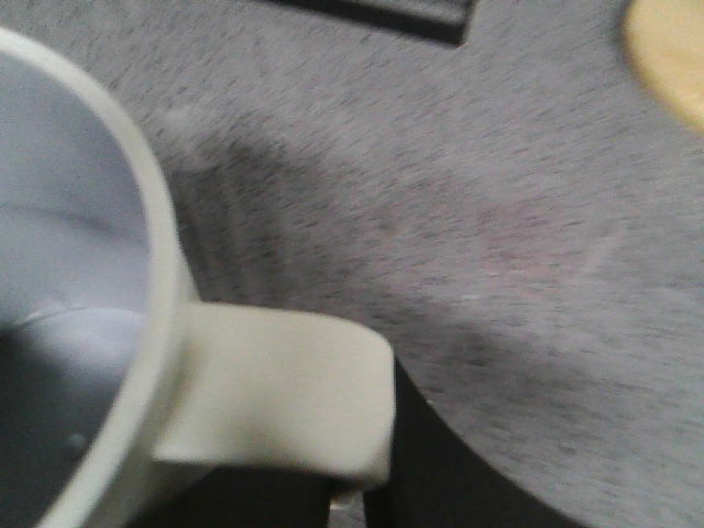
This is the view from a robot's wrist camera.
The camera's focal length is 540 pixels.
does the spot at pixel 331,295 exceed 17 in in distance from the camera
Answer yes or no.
no
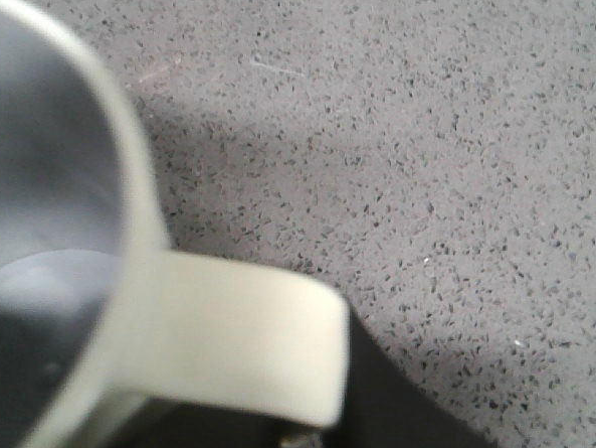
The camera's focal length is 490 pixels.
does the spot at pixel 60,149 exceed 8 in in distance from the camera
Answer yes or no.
no
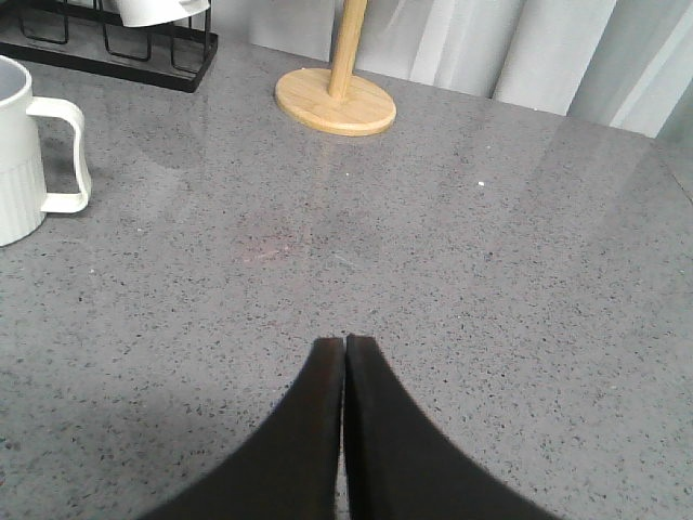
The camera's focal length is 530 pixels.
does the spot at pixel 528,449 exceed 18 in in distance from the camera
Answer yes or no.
no
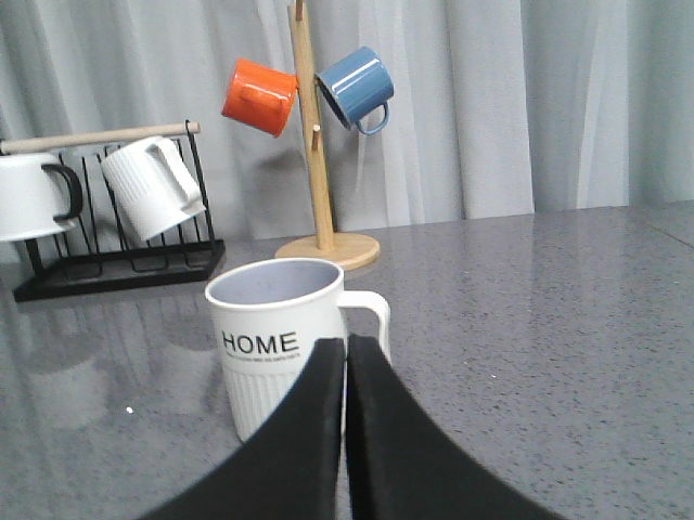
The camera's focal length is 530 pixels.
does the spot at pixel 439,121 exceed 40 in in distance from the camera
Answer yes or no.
no
